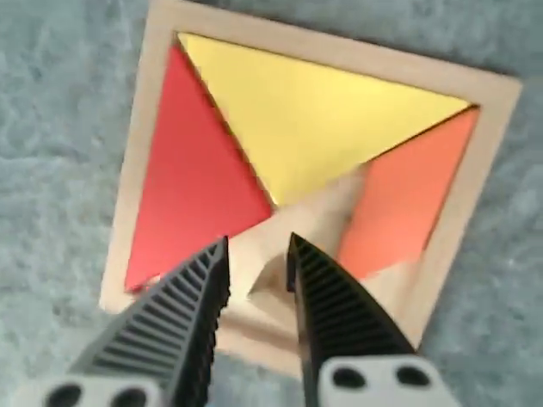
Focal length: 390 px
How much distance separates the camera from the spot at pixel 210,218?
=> 13.9 cm.
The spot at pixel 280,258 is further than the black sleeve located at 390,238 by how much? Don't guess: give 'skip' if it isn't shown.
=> skip
